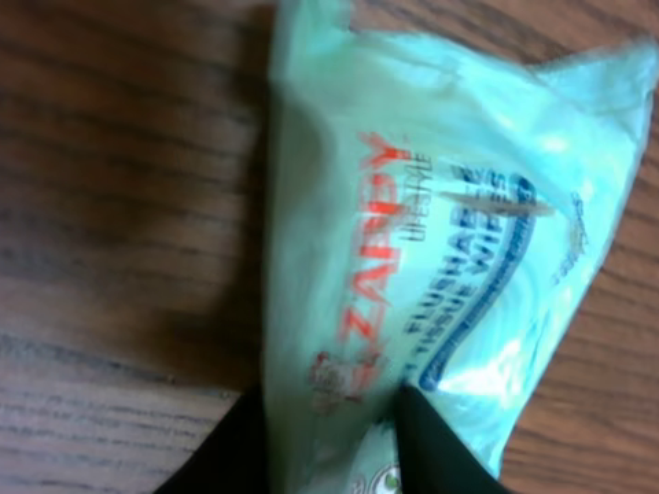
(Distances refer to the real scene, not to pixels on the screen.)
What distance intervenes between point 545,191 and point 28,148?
0.325 ft

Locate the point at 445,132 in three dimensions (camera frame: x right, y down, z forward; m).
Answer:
(0.023, -0.022, 0.085)

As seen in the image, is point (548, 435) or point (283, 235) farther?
point (548, 435)

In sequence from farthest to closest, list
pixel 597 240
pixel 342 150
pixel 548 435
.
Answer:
1. pixel 548 435
2. pixel 597 240
3. pixel 342 150

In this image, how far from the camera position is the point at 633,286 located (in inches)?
5.39

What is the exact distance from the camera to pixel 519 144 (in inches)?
3.71

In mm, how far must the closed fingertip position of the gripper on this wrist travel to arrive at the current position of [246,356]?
25

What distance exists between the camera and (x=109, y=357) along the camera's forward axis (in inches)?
3.58

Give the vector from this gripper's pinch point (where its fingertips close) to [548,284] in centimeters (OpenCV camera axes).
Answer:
(4.8, -2.6, 0.7)

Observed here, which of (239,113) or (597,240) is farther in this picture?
(597,240)

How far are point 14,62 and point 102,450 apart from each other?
7.7 cm

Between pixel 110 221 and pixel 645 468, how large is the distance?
21.3cm

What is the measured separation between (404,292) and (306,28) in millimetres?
52

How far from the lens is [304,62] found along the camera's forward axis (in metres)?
0.081

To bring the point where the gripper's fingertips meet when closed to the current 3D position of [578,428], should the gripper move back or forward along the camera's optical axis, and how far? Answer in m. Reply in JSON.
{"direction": "forward", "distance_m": 0.056}

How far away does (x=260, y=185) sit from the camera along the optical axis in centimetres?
9.0

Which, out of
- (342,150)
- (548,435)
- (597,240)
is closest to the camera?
(342,150)

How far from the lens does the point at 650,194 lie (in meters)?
0.127

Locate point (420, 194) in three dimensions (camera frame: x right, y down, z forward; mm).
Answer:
(16, -9, 79)

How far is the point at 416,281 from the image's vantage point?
0.082 m

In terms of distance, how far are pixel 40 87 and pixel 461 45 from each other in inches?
3.16

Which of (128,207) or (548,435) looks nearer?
(128,207)

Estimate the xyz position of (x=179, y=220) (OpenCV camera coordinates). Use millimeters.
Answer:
(-29, -5, 87)

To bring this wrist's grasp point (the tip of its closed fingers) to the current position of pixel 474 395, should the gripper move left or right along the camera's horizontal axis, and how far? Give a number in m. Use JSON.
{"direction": "right", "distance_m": 0.029}

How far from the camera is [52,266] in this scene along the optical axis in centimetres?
8.3

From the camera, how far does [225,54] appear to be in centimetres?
8.1
